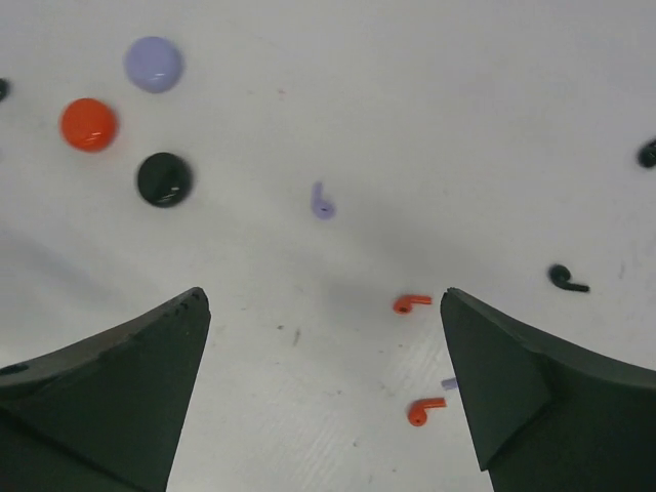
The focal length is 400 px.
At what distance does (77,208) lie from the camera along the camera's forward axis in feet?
1.215

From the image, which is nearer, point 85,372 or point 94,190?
point 85,372

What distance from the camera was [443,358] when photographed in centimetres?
32.1

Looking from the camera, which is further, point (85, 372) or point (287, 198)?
point (287, 198)

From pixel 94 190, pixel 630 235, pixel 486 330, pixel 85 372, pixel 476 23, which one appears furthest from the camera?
pixel 94 190

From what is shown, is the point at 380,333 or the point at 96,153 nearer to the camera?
the point at 380,333

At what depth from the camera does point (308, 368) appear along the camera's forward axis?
0.333 meters

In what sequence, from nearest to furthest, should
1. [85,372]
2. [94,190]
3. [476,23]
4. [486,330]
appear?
[85,372], [486,330], [476,23], [94,190]

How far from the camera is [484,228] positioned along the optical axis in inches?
12.83

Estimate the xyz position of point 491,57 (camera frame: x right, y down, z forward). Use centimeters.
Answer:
(13.8, -16.3, 33.7)

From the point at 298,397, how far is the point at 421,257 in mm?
154

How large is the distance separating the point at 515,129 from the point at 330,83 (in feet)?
0.531

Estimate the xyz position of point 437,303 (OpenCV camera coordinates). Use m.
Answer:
(0.088, 0.045, 0.325)

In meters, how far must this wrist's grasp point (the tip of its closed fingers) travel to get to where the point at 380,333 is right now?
0.191

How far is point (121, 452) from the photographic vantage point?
0.282 ft

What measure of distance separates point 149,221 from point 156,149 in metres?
0.068

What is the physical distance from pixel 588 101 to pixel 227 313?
350 mm

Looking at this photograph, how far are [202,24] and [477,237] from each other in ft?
1.041

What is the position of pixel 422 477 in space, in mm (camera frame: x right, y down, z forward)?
(74, 182, 315)

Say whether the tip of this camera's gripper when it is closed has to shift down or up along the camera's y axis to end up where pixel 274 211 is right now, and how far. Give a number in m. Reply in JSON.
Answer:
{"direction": "up", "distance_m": 0.050}

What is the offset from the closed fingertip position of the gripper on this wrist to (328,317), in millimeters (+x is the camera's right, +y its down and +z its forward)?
(1, 40, 185)

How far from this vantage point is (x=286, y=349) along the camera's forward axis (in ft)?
1.103

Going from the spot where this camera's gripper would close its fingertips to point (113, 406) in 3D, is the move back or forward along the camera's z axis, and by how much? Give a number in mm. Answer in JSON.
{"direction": "back", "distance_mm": 66}

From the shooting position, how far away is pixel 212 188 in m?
0.356

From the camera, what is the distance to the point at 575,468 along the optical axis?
0.237ft

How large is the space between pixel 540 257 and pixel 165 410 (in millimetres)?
303

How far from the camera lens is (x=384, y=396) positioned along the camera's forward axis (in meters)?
0.324
